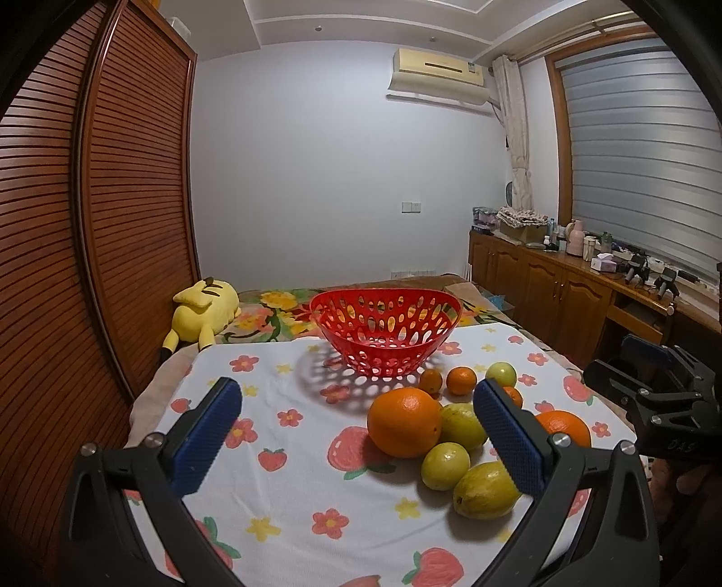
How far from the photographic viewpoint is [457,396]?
37.8 cm

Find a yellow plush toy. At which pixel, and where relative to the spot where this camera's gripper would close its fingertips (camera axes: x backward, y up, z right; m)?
(205, 314), offset (-0.825, -0.023, -0.588)

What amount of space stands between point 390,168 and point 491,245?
1044 millimetres

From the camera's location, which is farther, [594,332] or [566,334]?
[566,334]

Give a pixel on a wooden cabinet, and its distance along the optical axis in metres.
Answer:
(564, 289), 1.307 metres

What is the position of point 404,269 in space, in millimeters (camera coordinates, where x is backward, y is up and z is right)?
(-2440, 263, 408)

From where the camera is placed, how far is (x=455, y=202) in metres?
2.268

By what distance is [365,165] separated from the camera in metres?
2.061

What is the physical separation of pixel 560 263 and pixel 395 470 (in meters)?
1.629

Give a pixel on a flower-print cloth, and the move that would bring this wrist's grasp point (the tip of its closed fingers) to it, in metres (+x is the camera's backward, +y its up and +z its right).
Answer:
(293, 451), offset (-0.158, -0.146, -0.077)

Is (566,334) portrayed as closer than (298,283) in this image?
Yes

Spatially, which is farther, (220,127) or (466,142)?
(466,142)

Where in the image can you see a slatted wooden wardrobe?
[112,216]

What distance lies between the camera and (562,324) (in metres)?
1.338

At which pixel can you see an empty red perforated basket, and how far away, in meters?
(385, 332), 0.547 meters

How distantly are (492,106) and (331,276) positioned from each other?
2277mm

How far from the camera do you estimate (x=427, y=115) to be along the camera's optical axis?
1.946 metres

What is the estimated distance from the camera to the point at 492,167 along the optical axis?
2.175 meters

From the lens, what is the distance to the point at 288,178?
200.8cm

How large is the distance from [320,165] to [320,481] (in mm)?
2177

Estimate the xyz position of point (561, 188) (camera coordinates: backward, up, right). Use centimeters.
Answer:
(-156.7, 84.8, 154.6)

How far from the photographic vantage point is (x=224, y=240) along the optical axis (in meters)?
2.103
